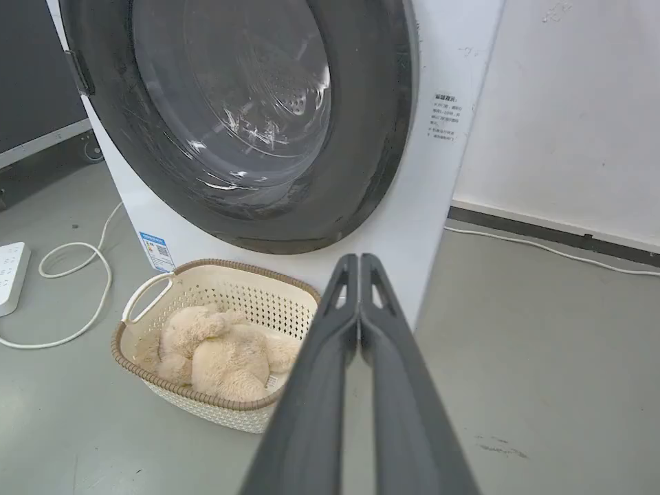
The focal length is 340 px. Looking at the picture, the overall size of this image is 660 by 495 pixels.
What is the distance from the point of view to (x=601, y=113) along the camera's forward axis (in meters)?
0.715

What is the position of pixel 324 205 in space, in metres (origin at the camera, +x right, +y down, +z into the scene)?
(-0.007, -0.056, 0.451)

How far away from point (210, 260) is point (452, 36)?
20.97 inches

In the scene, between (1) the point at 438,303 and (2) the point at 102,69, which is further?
(1) the point at 438,303

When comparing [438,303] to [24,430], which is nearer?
[24,430]

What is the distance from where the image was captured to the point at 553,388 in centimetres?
61.6

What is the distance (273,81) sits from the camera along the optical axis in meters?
0.459

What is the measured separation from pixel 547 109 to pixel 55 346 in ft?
3.894

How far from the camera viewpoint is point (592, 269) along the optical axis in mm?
860

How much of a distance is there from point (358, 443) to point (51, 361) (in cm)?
60.0

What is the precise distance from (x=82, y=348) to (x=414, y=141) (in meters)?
0.736

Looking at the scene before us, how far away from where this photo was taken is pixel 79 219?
103.5cm

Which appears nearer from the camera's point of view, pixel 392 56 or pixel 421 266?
pixel 392 56

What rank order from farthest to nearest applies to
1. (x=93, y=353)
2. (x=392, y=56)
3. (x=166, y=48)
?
1. (x=93, y=353)
2. (x=166, y=48)
3. (x=392, y=56)

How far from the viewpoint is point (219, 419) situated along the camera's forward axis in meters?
0.522

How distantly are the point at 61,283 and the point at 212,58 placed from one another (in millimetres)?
687

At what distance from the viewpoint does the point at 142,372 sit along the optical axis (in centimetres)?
47.6

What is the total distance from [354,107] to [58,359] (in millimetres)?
731

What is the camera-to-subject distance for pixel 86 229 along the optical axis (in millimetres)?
991

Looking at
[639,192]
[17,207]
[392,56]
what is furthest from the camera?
[17,207]

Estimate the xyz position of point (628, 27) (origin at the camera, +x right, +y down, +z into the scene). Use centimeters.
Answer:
(59.9, -44.3, 61.0)

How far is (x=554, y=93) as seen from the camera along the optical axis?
28.76 inches

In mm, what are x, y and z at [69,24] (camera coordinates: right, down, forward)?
(-343, -293, 444)
